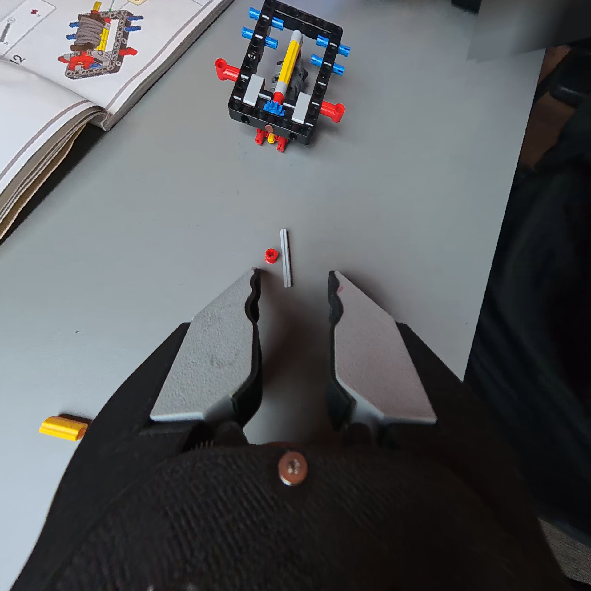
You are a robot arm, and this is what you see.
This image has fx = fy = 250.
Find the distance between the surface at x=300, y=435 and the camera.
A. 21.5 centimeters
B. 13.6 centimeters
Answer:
B
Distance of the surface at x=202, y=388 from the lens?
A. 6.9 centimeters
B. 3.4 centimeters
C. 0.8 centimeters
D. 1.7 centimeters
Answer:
A
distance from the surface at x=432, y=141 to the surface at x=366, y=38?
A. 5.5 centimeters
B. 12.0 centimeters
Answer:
B
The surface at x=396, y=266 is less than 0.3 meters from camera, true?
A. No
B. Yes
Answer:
B
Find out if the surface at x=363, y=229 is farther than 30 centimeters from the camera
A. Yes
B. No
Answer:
B
